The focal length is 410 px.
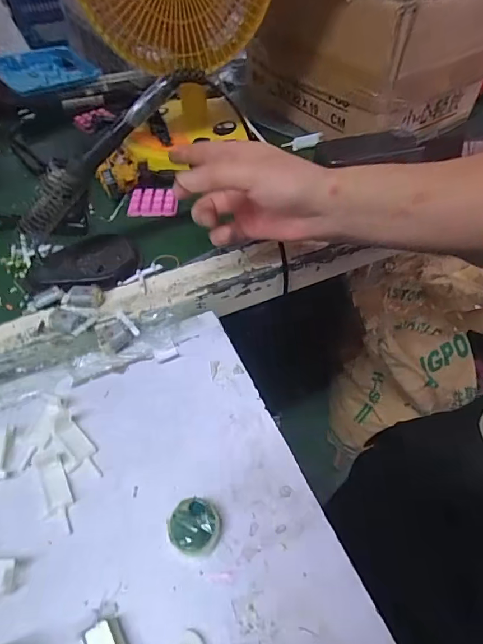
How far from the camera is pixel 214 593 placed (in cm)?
26.0

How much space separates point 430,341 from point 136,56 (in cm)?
75.6

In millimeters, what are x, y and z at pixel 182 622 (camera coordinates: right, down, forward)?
(-36, 182, 250)

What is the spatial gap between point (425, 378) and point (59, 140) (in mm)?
786

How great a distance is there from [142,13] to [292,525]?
1.678 ft

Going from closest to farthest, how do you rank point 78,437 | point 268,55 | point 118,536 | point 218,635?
point 218,635 < point 118,536 < point 78,437 < point 268,55

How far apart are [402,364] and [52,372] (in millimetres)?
619

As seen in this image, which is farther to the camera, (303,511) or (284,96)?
(284,96)

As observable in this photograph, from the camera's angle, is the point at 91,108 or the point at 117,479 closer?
the point at 117,479

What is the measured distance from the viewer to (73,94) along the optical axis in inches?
27.70

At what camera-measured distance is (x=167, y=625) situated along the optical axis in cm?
24.9

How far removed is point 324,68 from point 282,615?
583 millimetres

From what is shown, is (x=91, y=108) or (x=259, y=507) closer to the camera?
(x=259, y=507)

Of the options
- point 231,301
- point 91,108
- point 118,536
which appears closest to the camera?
point 118,536

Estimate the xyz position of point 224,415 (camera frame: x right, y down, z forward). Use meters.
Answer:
(-0.013, 0.076, 0.334)

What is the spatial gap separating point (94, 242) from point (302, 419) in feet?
2.548

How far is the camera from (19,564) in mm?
270

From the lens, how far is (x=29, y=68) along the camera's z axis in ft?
2.385

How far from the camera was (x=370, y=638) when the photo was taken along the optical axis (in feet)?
0.796

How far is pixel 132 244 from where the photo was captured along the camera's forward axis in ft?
1.495

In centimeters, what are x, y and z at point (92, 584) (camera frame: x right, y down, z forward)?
(-9.5, 16.8, 26.3)

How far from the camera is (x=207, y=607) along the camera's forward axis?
0.255 m

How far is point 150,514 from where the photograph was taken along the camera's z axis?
28.9 cm
